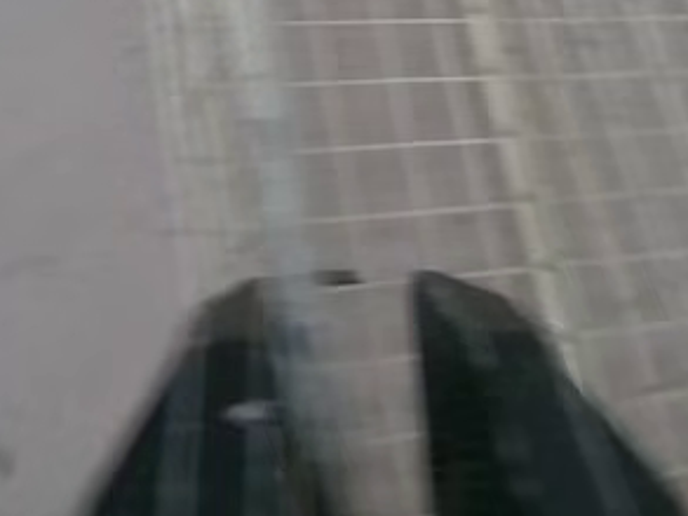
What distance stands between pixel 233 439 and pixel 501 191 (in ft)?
0.451

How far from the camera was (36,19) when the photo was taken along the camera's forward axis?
183mm

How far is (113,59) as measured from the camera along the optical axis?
0.607 feet

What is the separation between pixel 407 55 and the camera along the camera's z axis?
0.201 metres

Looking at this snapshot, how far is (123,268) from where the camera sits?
173 mm

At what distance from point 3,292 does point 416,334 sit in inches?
4.01

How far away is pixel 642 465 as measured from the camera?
73 millimetres

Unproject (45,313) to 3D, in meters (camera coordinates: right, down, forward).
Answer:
(-0.056, 0.010, 0.167)

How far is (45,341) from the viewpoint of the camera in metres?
0.166

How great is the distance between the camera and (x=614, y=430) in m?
0.076

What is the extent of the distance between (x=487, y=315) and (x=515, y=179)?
0.386 ft

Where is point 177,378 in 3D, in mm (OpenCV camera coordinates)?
(-14, 10, 77)

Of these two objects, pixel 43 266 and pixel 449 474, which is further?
pixel 43 266

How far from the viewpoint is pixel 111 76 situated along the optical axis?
7.24 inches

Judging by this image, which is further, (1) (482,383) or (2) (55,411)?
(2) (55,411)

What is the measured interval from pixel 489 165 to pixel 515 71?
24 mm

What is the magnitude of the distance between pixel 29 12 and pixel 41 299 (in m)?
0.061

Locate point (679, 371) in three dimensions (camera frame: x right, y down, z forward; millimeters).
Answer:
(69, 24, 198)

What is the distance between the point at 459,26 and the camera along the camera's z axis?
20.6 cm

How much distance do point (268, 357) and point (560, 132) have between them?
0.468 feet
